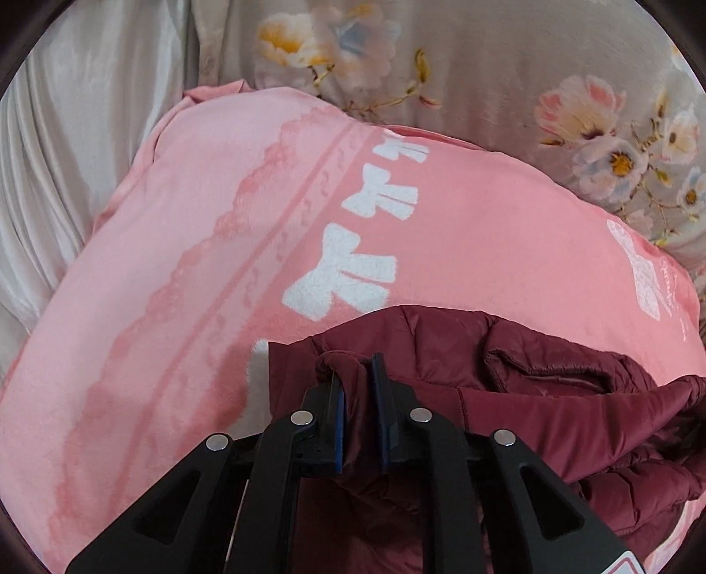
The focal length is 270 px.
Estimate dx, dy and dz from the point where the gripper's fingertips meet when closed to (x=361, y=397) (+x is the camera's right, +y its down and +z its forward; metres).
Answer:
(0.003, 0.003, -0.033)

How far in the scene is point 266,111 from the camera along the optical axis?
35.2cm

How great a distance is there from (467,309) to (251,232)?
0.809 ft

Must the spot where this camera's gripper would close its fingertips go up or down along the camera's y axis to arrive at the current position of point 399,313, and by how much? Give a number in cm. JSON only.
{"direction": "up", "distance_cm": 2.2}

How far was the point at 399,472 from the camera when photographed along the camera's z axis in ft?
0.214

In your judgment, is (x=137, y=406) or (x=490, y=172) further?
(x=490, y=172)

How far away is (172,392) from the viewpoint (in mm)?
169

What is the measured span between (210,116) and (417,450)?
49.6 centimetres

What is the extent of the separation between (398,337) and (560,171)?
1.865 ft

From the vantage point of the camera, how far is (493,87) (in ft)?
1.062

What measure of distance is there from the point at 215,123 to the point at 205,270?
0.263m

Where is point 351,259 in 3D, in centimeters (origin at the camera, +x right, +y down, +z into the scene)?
(-0.3, -3.8, 27.9)

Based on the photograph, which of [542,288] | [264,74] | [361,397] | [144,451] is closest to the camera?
[361,397]

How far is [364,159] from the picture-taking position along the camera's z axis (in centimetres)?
38.1

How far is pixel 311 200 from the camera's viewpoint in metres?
0.325

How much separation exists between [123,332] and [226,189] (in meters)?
0.212

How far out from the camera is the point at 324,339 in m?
0.174

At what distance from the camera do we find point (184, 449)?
147 millimetres

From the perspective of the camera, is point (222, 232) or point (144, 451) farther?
point (222, 232)

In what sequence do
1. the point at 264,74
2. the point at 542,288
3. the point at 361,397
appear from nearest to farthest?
the point at 361,397 → the point at 542,288 → the point at 264,74

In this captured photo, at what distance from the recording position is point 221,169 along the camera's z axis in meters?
0.308

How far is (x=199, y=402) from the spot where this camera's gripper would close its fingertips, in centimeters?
13.0

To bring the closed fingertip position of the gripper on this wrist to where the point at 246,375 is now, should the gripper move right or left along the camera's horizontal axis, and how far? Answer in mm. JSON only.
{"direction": "left", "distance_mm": 82}

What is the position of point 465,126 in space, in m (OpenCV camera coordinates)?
(0.216, -0.330, 0.428)

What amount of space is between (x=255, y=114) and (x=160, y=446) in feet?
1.466

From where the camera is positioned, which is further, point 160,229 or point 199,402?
point 160,229

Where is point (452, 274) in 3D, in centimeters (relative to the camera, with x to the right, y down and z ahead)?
(10.7, -2.4, 28.8)
